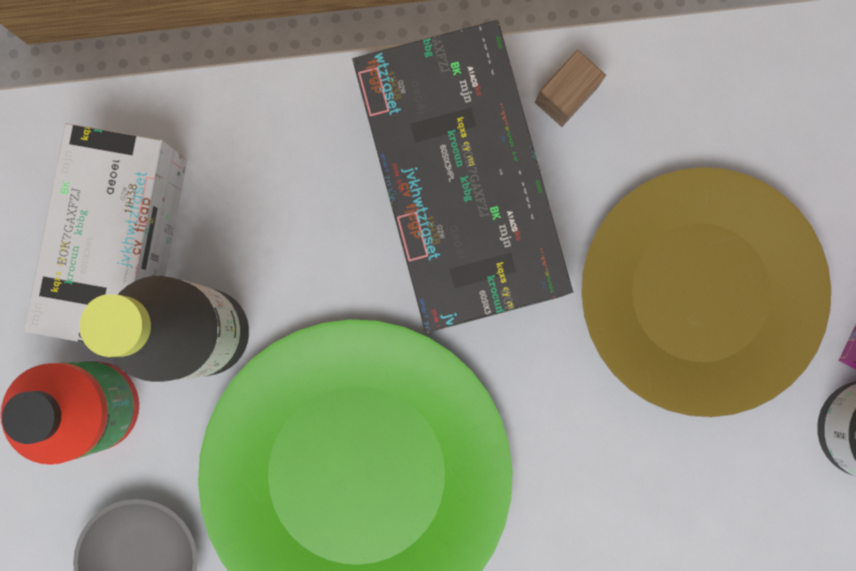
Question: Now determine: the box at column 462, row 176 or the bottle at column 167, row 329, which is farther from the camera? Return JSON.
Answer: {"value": "box"}

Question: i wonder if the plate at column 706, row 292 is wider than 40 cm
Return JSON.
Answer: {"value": false}

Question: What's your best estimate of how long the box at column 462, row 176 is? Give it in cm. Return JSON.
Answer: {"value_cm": 18.0}

